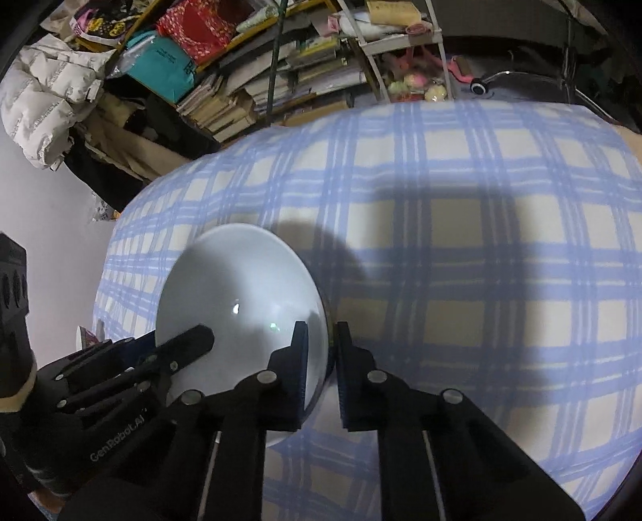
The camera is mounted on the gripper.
checking depth order, point (x=265, y=69) or point (x=180, y=265) nearer the camera?
a: point (x=265, y=69)
b: point (x=180, y=265)
b: point (x=180, y=265)
checking depth order, point (x=424, y=343) or point (x=189, y=81) nearer the camera?
a: point (x=424, y=343)
b: point (x=189, y=81)
a: point (x=424, y=343)
checking depth order, point (x=173, y=323) or point (x=407, y=351) nearer the camera?
a: point (x=407, y=351)
b: point (x=173, y=323)
a: point (x=407, y=351)
